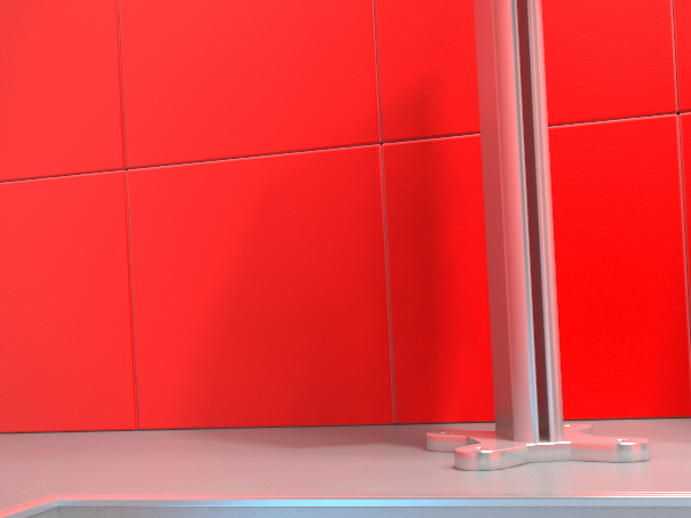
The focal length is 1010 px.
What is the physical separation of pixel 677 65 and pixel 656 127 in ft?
0.35

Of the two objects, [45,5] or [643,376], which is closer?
[643,376]

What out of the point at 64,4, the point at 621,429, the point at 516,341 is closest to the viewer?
the point at 516,341

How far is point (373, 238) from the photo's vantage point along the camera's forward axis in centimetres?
181

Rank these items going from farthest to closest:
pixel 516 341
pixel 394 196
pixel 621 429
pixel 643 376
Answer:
pixel 394 196 > pixel 643 376 > pixel 621 429 > pixel 516 341

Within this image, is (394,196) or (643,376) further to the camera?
(394,196)

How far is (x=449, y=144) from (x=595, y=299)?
1.20 ft

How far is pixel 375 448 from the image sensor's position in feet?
4.67

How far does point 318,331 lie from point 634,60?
2.32 ft

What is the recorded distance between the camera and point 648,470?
1097 mm

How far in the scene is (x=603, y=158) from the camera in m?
1.72

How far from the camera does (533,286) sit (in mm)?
1268

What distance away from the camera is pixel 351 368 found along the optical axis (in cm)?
181

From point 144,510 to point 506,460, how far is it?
0.41 m

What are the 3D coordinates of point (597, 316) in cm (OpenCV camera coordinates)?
(42, 10, 171)

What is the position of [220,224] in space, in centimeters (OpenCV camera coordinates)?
(-23, -6, 189)

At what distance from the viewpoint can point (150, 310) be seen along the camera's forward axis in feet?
6.28

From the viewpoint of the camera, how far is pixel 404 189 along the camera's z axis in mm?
1804

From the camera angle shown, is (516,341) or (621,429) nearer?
(516,341)

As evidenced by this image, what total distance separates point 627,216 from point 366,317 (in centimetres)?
48

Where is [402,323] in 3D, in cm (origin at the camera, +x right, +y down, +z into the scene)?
(10, 11, 179)

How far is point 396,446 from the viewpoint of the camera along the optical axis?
4.73 feet

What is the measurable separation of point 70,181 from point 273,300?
0.48 metres
